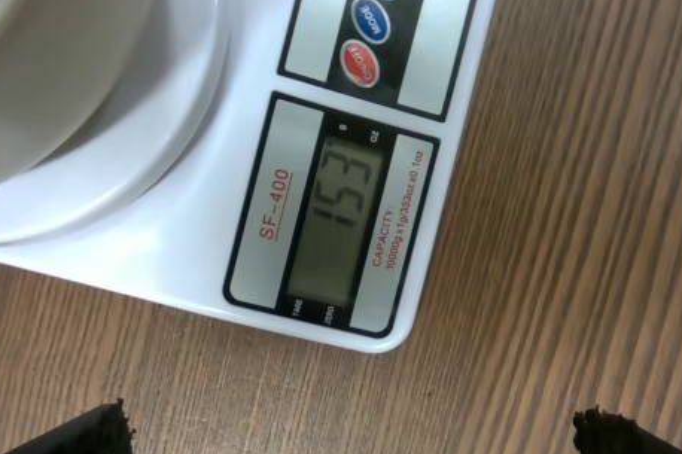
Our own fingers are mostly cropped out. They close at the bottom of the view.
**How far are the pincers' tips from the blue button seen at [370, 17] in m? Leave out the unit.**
0.12

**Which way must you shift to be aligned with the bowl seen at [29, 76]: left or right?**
left

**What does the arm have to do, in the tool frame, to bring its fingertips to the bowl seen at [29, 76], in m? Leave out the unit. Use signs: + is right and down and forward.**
-0.06, -0.06, +0.02

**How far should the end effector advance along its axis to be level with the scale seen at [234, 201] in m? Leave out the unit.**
0.07

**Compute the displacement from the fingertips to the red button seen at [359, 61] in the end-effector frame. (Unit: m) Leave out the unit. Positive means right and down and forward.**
+0.00, -0.06, +0.09

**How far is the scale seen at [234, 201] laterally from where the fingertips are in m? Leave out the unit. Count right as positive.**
-0.04

